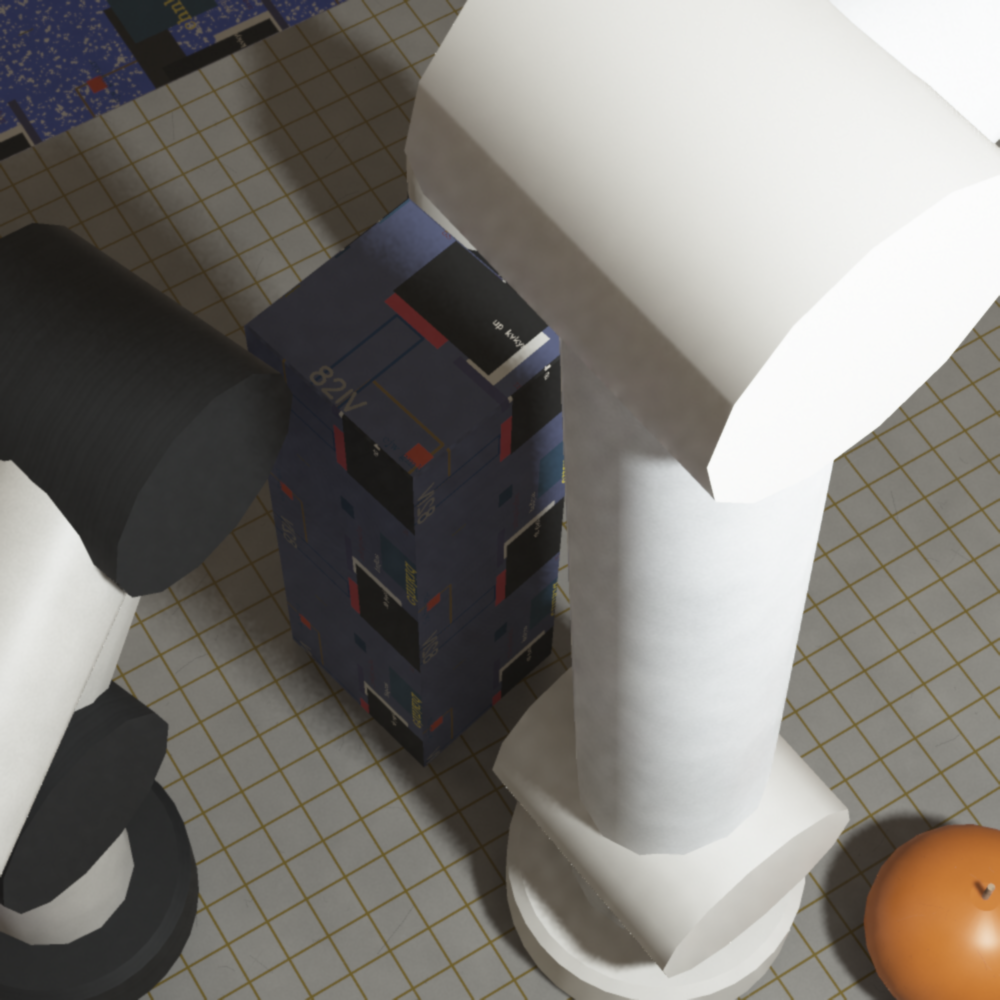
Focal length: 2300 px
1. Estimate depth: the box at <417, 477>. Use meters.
Somewhere near 0.668 metres.
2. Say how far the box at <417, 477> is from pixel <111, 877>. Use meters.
roughly 0.207 metres
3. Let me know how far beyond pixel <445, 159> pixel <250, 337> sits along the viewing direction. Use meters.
0.265 metres behind.
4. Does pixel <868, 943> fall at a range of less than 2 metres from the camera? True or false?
true
